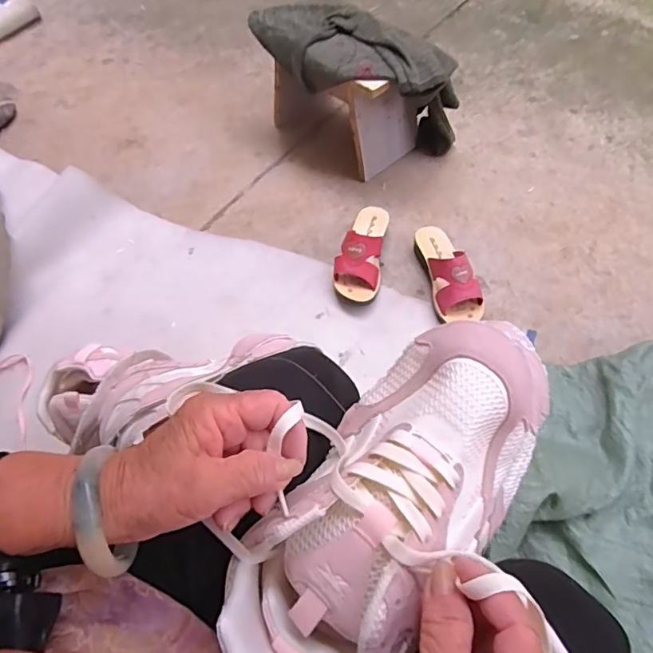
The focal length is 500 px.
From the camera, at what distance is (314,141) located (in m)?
1.190

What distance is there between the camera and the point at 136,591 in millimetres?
305

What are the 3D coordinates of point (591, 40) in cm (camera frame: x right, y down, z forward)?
(70.8, -76.6, 134.9)

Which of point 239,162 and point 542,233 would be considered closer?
point 542,233

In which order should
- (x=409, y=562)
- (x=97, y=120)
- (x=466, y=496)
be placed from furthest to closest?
1. (x=97, y=120)
2. (x=466, y=496)
3. (x=409, y=562)

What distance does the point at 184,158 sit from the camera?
117.9 centimetres

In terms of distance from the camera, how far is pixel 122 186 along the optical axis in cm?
113.2

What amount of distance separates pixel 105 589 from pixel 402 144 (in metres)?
1.033

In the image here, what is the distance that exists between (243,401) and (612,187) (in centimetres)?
107.4

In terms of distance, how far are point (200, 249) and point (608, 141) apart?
93.4 centimetres

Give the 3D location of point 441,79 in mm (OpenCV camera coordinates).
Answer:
(209, -451, 920)

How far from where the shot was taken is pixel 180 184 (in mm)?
1123

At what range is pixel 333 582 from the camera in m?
0.276

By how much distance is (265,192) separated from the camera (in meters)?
1.107

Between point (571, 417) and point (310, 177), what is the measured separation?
720 mm

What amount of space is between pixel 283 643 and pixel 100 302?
2.651 ft

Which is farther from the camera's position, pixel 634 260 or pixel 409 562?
pixel 634 260

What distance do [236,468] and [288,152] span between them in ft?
3.357

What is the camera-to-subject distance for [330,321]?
918 millimetres

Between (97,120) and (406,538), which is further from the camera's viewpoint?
(97,120)

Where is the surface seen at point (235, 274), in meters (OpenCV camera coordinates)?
(-0.175, -0.100, 0.967)

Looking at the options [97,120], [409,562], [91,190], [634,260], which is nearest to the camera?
[409,562]

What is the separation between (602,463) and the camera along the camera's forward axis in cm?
72.9
